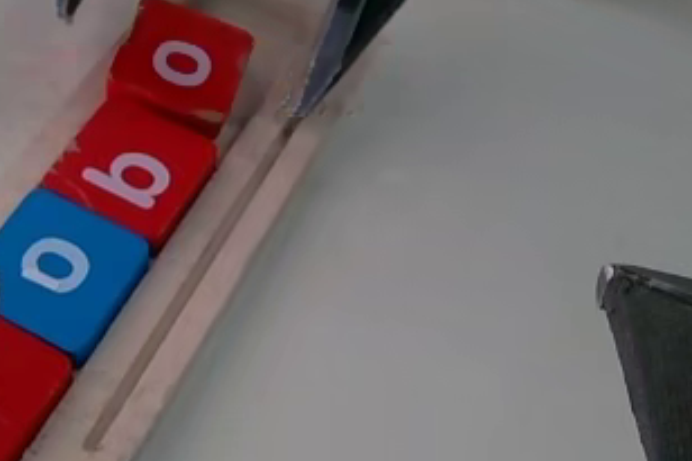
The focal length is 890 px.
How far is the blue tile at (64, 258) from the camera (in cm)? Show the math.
True size ≈ 3.0 cm
Endpoints: (22, 326), (93, 213)
Apparent size = √((93 - 22)² + (326 - 213)²) = 133 px
Distance from the camera = focal length × true size / apparent size = 890 × 3.0 / 133 = 20.1 cm
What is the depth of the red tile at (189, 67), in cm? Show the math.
True size ≈ 2.9 cm
Endpoints: (126, 42), (237, 87)
Apparent size = √((237 - 126)² + (87 - 42)²) = 120 px
Distance from the camera = focal length × true size / apparent size = 890 × 2.9 / 120 = 21.5 cm
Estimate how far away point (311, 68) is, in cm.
21.6
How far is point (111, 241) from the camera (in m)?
0.20
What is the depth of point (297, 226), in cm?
21.3
